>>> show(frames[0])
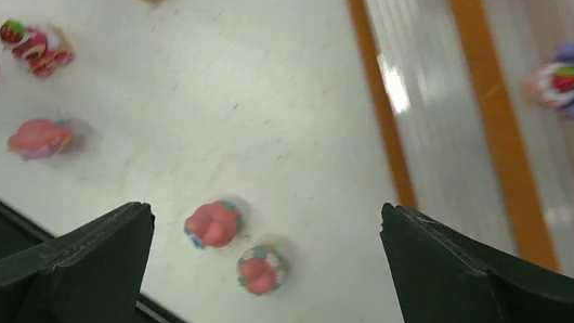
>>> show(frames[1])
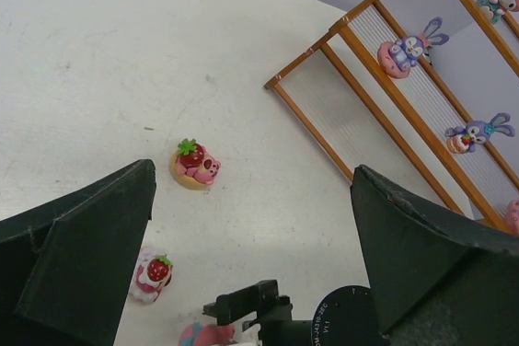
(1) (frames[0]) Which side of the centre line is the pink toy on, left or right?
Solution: left
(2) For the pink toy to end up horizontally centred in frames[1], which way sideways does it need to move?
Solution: right
